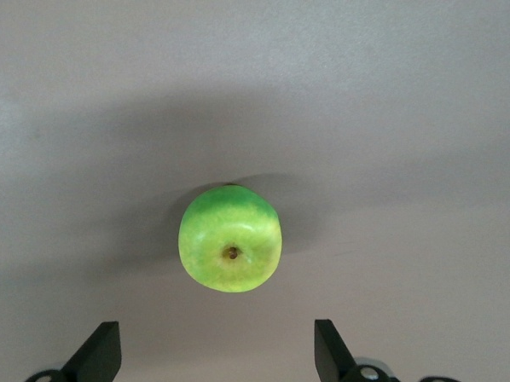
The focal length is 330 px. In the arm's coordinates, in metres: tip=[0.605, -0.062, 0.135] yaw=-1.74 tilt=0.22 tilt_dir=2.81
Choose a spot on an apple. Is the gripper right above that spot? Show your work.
Apple: at (230, 240)
Spot straight below the gripper: (226, 251)
Gap right in the image ≈ 0.003 m
Gap up in the image ≈ 0.010 m
Image right, in the arm's axes = (cos(yaw), sin(yaw)) = (cos(-1.74), sin(-1.74)) = (-0.168, -0.986)
Image up, in the arm's axes = (-sin(yaw), cos(yaw)) = (0.986, -0.168)
Move = gap right × image right + gap up × image up = 0.003 × (-0.168, -0.986) + 0.010 × (0.986, -0.168) = (0.009, -0.005) m
New position = tip + move = (0.605, -0.062) + (0.009, -0.005) = (0.614, -0.067) m
Length of the move = √(0.009² + (-0.005)²) = 0.010 m
Lined up (within 0.02 m)? 0.010 < 0.02, so yes
